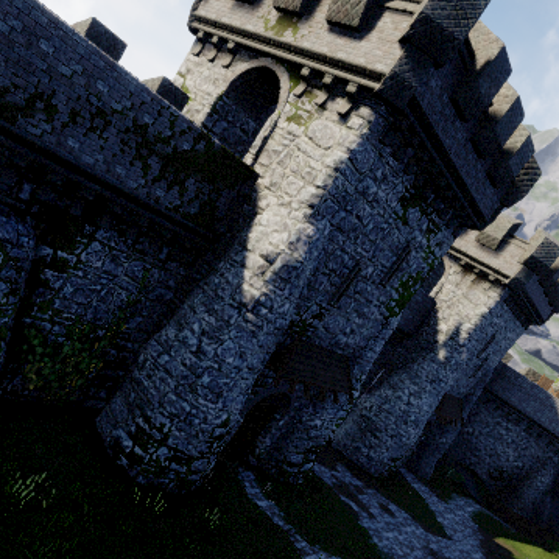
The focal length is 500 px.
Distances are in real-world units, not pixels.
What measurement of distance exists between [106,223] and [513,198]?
16801mm

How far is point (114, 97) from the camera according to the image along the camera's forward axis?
40.4 ft

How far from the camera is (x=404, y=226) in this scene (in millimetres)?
19399

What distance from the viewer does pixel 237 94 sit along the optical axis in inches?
761

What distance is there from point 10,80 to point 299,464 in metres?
19.1

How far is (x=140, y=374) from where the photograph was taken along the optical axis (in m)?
16.2

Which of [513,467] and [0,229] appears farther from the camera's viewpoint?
[513,467]

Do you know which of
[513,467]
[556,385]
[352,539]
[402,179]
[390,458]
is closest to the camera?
[402,179]

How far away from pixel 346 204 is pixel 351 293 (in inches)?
167

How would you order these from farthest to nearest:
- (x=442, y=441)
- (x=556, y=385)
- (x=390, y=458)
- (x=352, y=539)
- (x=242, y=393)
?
(x=556, y=385), (x=442, y=441), (x=390, y=458), (x=352, y=539), (x=242, y=393)

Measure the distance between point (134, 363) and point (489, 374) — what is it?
97.8 ft

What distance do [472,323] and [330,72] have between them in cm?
2060

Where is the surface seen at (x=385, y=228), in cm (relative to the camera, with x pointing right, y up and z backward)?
(364, 170, -1859)

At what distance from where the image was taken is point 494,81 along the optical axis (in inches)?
644

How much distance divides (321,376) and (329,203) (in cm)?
727

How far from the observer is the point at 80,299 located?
14978mm

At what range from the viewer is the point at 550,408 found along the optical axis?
144ft

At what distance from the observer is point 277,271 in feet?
50.1

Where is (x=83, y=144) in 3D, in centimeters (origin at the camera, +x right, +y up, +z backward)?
(-492, 331, -1230)

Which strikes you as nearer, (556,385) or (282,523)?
(282,523)

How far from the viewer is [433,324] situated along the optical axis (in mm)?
32735

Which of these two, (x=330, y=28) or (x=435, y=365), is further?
(x=435, y=365)

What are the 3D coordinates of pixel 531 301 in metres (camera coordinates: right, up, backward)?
(15.77, -1.66, -33.84)
